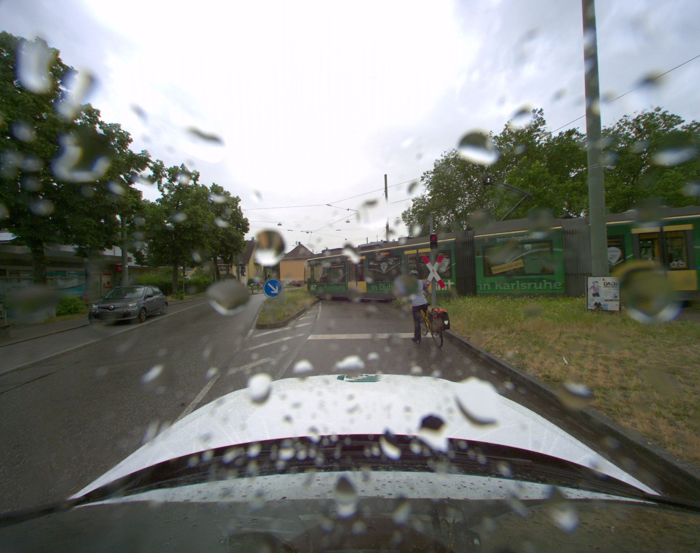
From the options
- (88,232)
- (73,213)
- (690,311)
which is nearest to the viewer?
(690,311)

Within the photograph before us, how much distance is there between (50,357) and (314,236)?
23.8 feet

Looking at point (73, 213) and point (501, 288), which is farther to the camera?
point (73, 213)

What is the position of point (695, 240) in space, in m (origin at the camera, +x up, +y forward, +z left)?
(1.11, 8.42, -10.94)

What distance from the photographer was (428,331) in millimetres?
6439

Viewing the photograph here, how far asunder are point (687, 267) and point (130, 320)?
65.6 feet

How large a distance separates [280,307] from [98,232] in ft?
40.5

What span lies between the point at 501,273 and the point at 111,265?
29602mm

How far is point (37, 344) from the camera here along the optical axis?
24.2 feet

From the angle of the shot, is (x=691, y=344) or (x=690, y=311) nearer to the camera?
(x=691, y=344)

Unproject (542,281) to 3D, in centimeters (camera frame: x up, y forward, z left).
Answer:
(-25, 979, -700)

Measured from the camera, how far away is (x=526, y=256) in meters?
10.1

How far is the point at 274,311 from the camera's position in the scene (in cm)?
1072

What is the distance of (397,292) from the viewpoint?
1259cm

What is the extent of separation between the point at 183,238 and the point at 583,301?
970 inches

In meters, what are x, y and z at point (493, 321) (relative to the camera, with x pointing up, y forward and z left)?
(-1.15, 6.61, -3.49)

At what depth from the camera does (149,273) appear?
31.9 meters

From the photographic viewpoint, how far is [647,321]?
18.7 feet

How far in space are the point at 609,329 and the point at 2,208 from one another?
2230 cm

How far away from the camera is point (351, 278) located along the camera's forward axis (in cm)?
1669

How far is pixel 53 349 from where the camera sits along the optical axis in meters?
6.92

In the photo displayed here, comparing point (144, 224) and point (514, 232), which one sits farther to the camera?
point (144, 224)

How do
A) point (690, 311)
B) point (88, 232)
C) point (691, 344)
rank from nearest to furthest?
point (691, 344) < point (690, 311) < point (88, 232)
